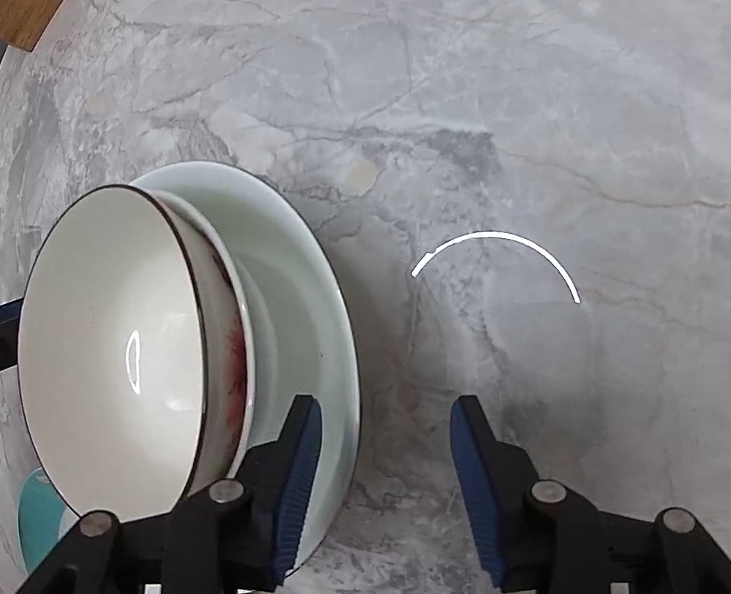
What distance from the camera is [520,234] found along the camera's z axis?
0.522ft

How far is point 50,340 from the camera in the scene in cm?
15.2

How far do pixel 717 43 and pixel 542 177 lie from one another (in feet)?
0.376

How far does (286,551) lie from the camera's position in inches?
2.96

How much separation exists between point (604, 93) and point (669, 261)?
7.2cm

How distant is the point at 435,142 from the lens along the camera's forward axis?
0.173 meters

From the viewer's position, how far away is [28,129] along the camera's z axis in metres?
0.315

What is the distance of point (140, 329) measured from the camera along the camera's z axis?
16.4cm

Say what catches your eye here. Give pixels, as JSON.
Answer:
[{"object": "wider pale bowl", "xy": [322, 314]}]

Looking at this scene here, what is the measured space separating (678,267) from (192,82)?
0.263 meters

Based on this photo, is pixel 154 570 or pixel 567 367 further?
pixel 567 367

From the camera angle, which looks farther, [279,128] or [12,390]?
[12,390]

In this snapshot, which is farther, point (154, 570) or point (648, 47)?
point (648, 47)

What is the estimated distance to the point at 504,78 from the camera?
0.540ft

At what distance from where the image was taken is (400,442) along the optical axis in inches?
6.67

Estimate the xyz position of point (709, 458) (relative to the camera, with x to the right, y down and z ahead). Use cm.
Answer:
(12.9, 6.2, 12.5)

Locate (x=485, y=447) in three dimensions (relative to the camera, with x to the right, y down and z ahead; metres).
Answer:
(0.027, 0.034, 0.095)

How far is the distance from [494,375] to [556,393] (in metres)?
0.024
